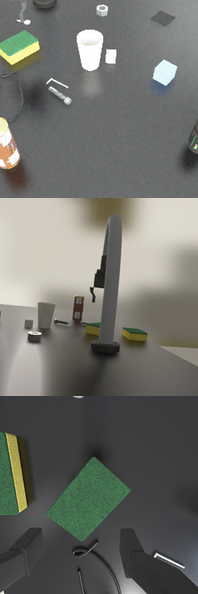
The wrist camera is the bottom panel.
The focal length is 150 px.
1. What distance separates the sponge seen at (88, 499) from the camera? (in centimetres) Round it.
Maybe 20 centimetres.
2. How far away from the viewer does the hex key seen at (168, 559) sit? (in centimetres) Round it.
The camera is 26 centimetres from the hex key seen at (168, 559).
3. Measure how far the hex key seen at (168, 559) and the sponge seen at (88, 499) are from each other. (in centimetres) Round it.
Around 19 centimetres.
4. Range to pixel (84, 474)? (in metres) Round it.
About 0.19 metres.
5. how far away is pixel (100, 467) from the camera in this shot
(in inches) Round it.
About 7 inches from the camera.
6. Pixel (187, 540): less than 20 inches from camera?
yes
